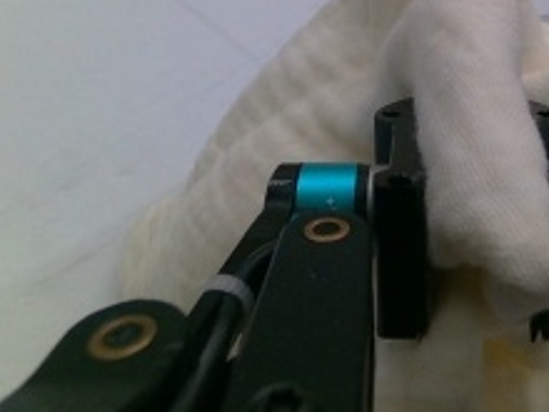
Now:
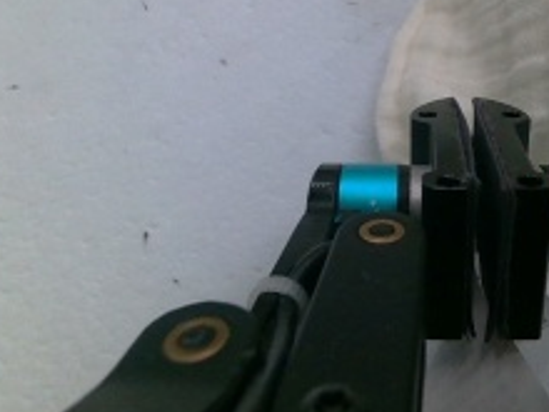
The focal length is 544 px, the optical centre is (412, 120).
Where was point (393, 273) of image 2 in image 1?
on the gripper
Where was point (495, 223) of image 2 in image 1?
on the gripper
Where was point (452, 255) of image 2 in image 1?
on the gripper
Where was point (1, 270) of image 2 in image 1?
out of view
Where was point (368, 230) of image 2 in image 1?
on the gripper
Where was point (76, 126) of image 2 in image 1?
out of view
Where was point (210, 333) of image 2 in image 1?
on the gripper
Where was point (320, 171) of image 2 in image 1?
on the gripper
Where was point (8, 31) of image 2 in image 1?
out of view
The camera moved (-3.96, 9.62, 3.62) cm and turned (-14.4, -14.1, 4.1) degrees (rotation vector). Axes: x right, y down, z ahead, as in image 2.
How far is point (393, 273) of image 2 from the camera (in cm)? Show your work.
In image 1: it moves with the camera, so can't triangulate
Estimated depth ≈ 6.3 cm
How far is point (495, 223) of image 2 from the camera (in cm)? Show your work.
In image 1: it moves with the camera, so can't triangulate
Estimated depth ≈ 8.1 cm
